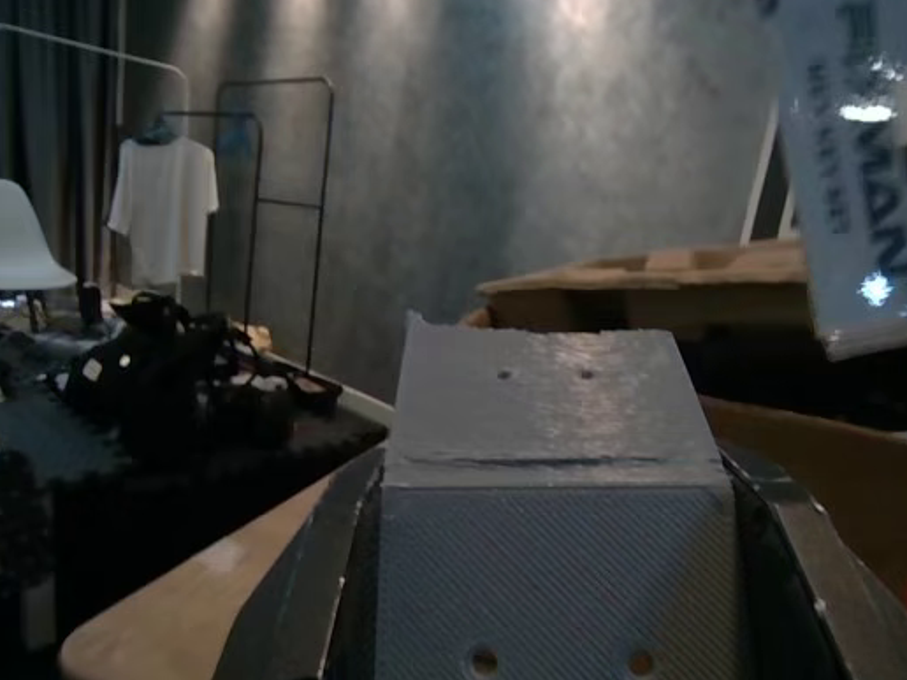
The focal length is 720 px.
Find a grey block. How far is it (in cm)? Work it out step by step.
Location: (558, 531)
Edge pixels: (380, 557), (737, 557)
Apparent size = 737 - 380 = 357 px
Actual size: about 4.2 cm
Depth = focal length * actual size / apparent size = 720 * 4.2 / 357 = 8.5 cm
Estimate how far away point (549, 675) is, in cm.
8.3
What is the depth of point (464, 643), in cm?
8.3
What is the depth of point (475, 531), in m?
0.086
